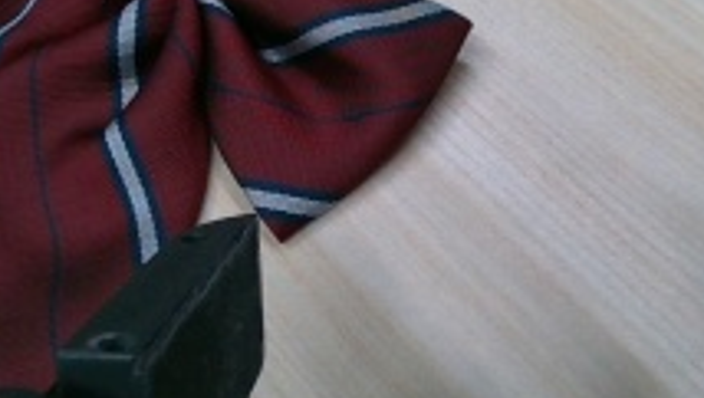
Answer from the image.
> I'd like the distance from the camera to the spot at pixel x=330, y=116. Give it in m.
approximately 0.144 metres
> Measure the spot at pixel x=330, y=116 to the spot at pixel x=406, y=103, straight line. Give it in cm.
approximately 1.5 centimetres
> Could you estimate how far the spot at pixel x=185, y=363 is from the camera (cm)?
approximately 7.2 centimetres
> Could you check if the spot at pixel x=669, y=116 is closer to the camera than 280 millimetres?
yep
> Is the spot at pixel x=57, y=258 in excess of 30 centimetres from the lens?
nope
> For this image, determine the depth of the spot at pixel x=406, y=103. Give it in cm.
approximately 14.2 centimetres
